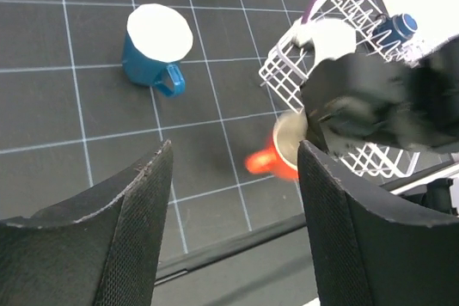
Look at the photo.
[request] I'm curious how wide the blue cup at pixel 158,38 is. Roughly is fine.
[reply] 8 centimetres.
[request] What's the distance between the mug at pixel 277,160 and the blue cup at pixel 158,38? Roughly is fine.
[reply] 21 centimetres.
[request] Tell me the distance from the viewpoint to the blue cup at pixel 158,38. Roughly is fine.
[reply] 43 centimetres.
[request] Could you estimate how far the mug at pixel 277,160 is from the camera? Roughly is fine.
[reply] 42 centimetres.
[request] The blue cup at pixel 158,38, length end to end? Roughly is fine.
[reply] 11 centimetres.
